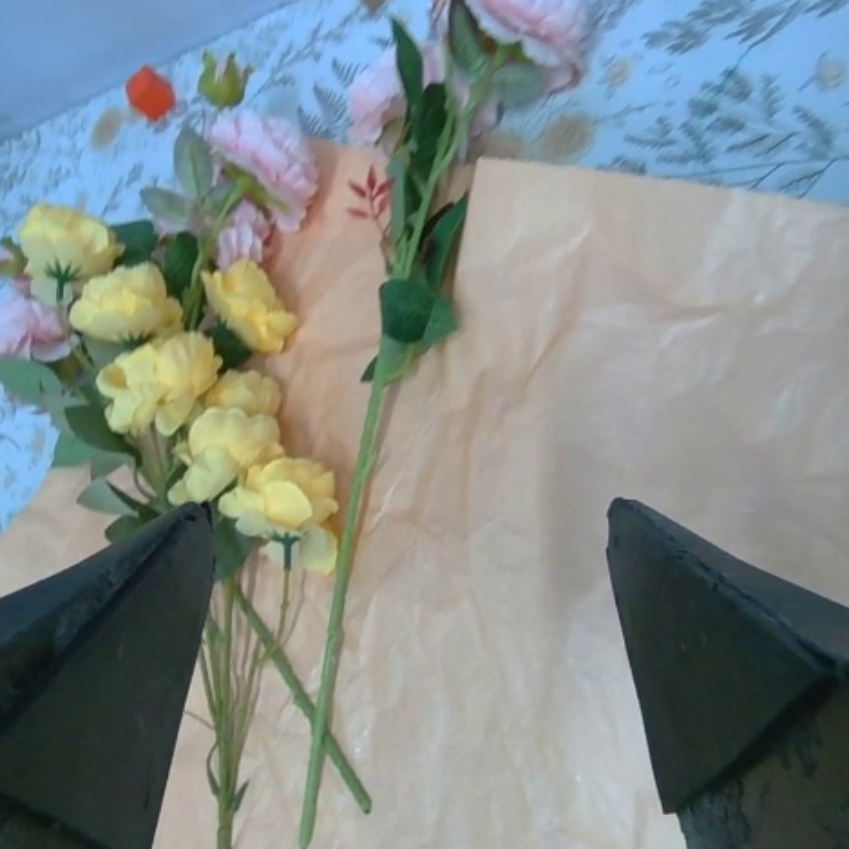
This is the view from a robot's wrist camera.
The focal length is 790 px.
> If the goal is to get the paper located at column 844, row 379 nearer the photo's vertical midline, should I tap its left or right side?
right
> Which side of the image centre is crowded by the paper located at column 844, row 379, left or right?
right
